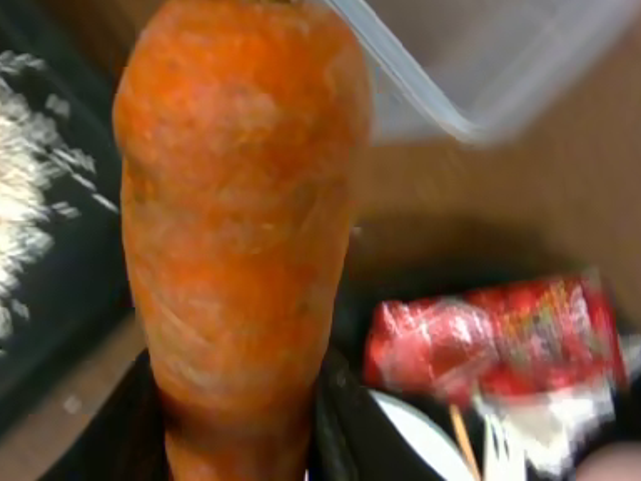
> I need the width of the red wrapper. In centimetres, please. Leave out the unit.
5.4
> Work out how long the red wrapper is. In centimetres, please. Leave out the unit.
13.6
